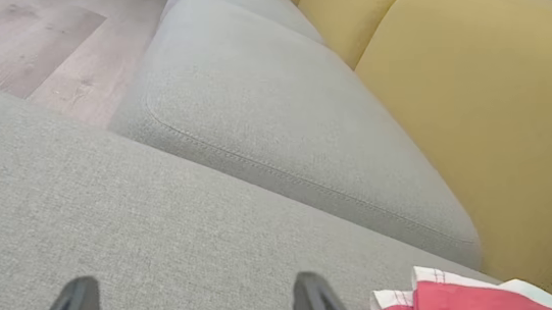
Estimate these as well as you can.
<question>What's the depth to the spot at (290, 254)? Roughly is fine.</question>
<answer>37cm</answer>
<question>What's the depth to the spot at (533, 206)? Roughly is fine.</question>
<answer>78cm</answer>
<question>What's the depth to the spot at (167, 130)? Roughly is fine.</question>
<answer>63cm</answer>
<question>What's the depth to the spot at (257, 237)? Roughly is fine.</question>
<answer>37cm</answer>
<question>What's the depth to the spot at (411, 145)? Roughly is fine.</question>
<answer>100cm</answer>
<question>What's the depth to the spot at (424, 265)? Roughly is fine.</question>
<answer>47cm</answer>
